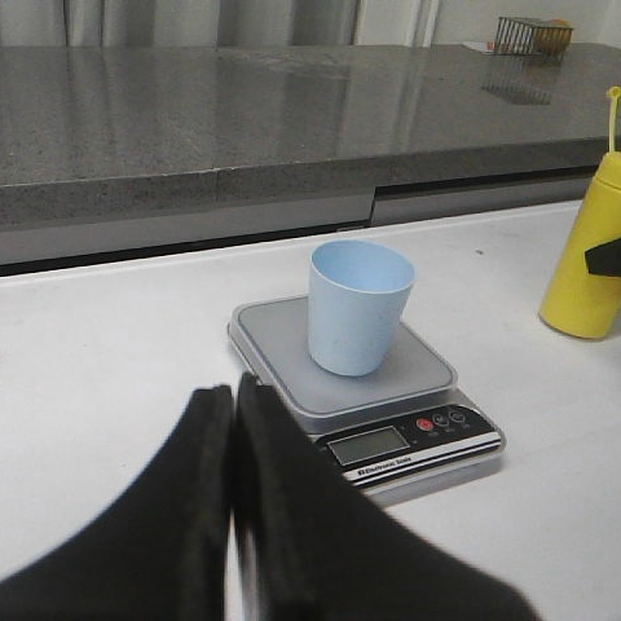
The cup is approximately 6.5 cm in width.
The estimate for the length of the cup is 10.2 cm.
